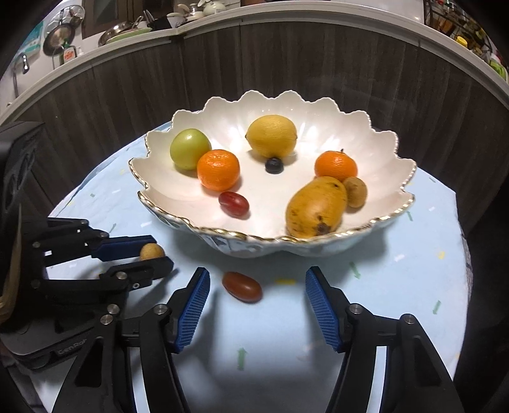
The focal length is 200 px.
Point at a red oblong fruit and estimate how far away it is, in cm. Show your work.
Location: (234, 202)
Opposite edges: (227, 212), (239, 194)
Size in the image = sqrt((239 - 227)**2 + (212 - 194)**2) = 22 px
Actual size ~ 1.9 cm
Depth = focal length * actual size / size in the image = 200 * 1.9 / 22 = 17.3 cm
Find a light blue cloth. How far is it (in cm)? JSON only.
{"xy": [409, 266], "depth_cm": 13.8}
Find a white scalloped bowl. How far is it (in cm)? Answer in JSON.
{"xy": [175, 197], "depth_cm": 18.1}
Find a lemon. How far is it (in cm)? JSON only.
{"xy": [271, 135], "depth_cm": 20.3}
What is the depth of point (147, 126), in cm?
74.0
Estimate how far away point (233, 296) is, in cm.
13.4
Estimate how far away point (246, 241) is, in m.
0.091
